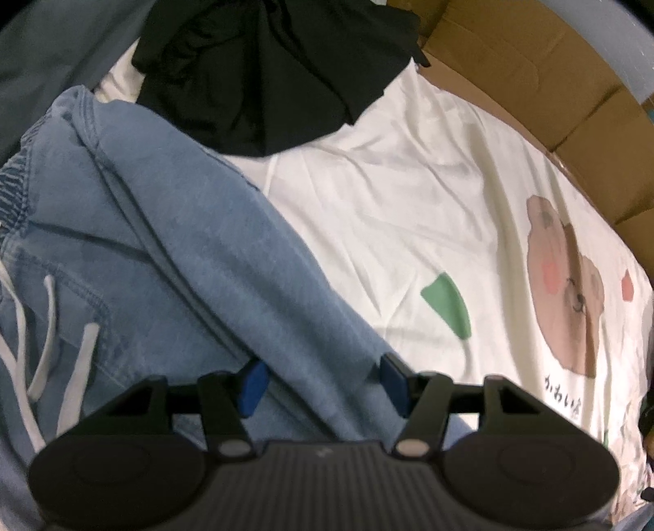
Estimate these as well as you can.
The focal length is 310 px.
distance camera to the spot at pixel (368, 134): 23.0 centimetres
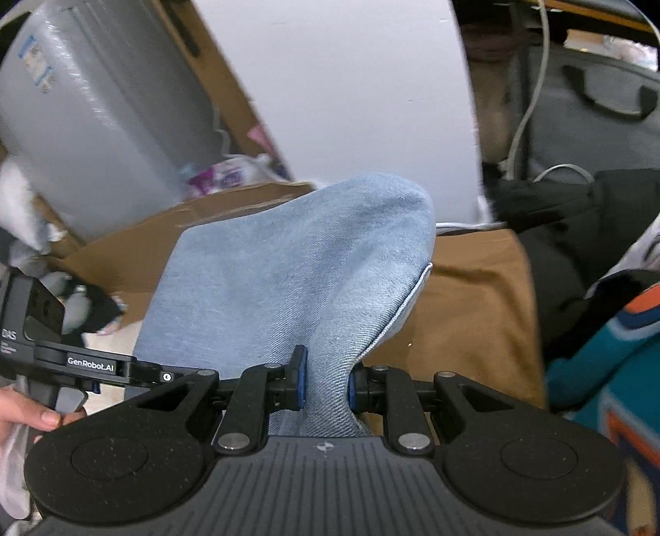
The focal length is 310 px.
distance camera to the spot at pixel (247, 166): 43.2 centimetres
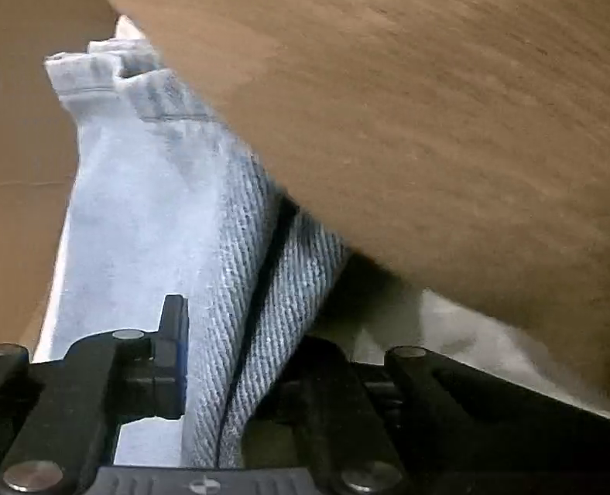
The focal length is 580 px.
distance camera to the spot at pixel (382, 480): 6.1 centimetres
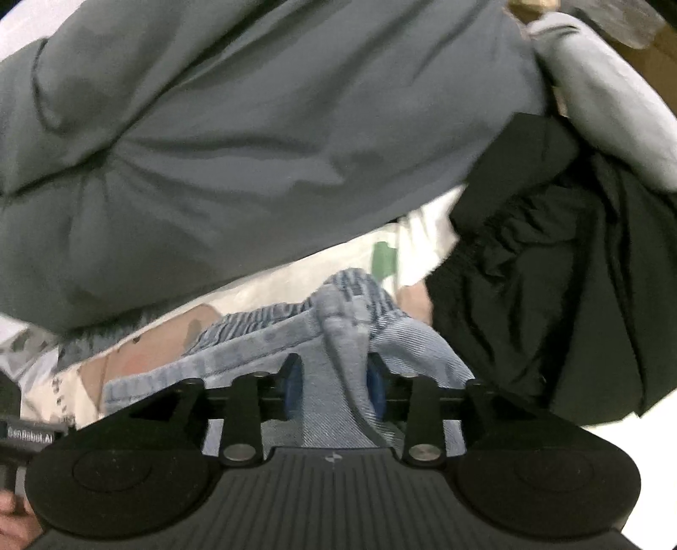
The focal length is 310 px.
distance camera to the spot at pixel (315, 25): 18.9 centimetres
